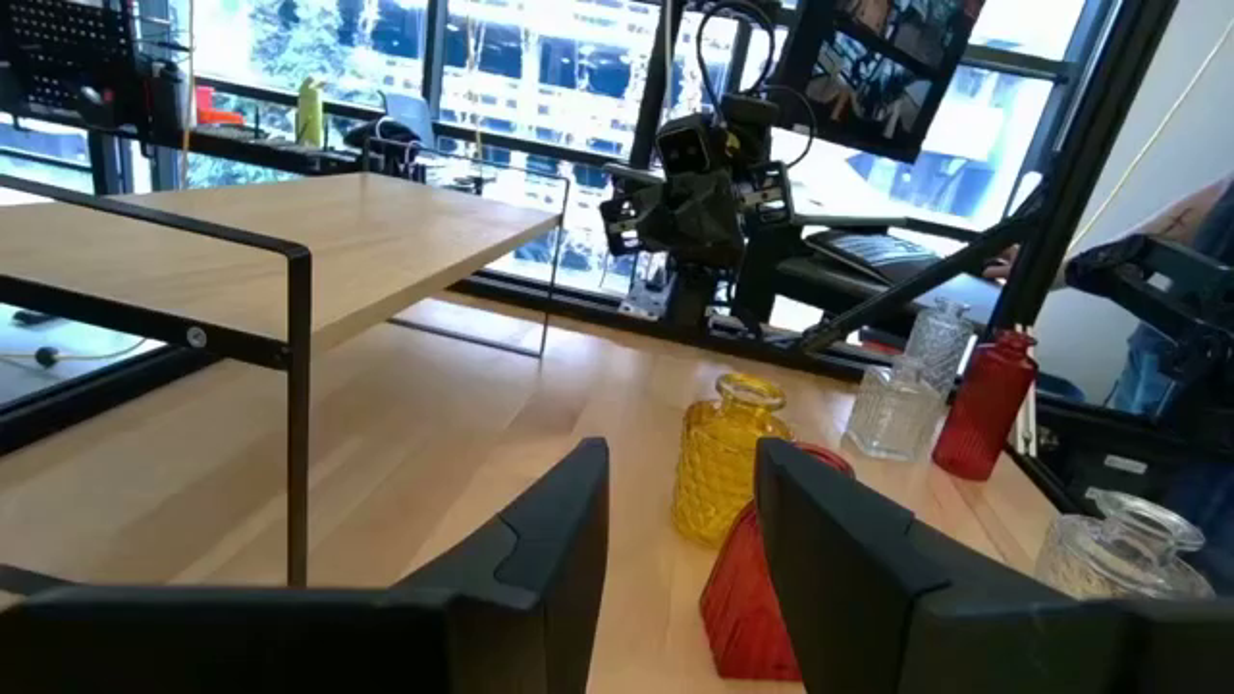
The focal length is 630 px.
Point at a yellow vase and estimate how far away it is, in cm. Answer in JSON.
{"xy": [729, 421], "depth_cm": 37.0}
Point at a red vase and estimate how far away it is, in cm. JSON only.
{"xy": [999, 374], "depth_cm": 55.0}
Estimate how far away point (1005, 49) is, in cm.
284.6
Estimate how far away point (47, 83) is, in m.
1.928
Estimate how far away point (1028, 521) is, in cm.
50.1
